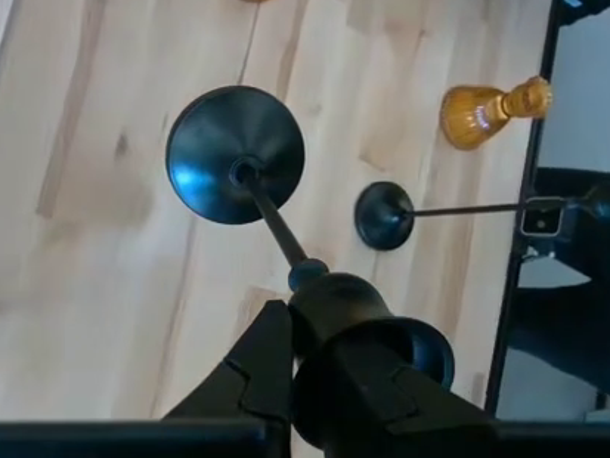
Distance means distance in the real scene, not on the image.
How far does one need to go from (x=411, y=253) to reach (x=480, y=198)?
0.116 meters

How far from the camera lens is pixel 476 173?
555mm

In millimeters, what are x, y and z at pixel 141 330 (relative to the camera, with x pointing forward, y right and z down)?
(372, -132, 81)

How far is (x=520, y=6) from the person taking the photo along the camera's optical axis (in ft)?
1.960

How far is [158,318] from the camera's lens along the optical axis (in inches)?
14.93

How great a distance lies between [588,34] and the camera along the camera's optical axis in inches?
87.17

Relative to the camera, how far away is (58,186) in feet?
1.129

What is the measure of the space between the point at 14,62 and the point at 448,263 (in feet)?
1.465

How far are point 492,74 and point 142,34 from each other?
0.395m

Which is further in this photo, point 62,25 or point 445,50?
point 445,50

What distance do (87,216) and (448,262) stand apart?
36.9 cm

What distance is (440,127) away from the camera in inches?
20.90

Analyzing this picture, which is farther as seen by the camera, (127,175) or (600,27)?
(600,27)

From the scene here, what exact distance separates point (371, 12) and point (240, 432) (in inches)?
20.26

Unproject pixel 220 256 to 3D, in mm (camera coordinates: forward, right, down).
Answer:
(406, -73, 24)

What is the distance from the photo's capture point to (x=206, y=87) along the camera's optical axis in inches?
15.86

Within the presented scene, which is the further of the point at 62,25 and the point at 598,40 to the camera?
the point at 598,40

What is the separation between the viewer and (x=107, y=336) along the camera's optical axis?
1.176ft

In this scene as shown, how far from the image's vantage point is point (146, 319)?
37.4 centimetres

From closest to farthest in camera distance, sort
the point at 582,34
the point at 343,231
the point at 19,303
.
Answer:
1. the point at 19,303
2. the point at 343,231
3. the point at 582,34

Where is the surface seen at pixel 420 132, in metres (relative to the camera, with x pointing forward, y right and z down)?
(0.517, 0.119, -0.101)

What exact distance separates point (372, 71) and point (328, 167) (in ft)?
0.367

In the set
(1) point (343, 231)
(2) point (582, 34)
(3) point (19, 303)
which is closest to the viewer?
(3) point (19, 303)
